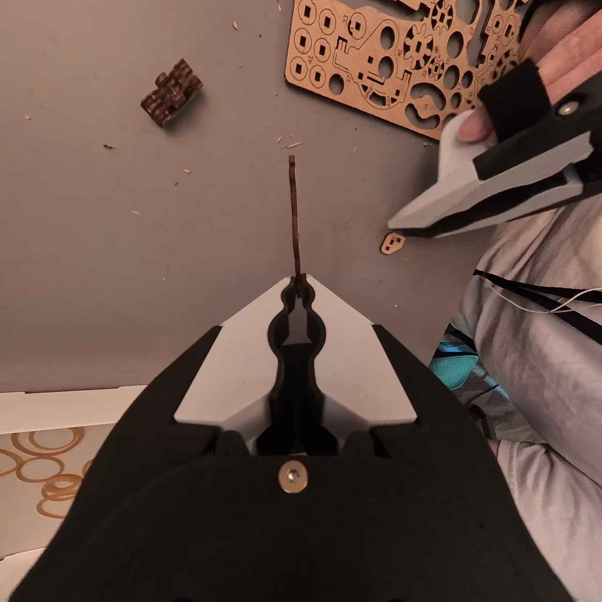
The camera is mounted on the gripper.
What depth does the camera see the point at (38, 514) at?
A: 8.4 inches
B: 4.2 inches
A: 8.4 inches
Is it the case that the point at (262, 344) lies farther from the camera than the point at (403, 294)?
A: No
B: Yes
A: No
Check which of the point at (251, 396) and the point at (81, 109) is farther from the camera.
A: the point at (251, 396)
B: the point at (81, 109)
B: the point at (81, 109)
Any idea how far the point at (391, 275) is from the point at (81, 109)?
A: 9.1 inches
B: 5.6 inches
A: 9.1 inches
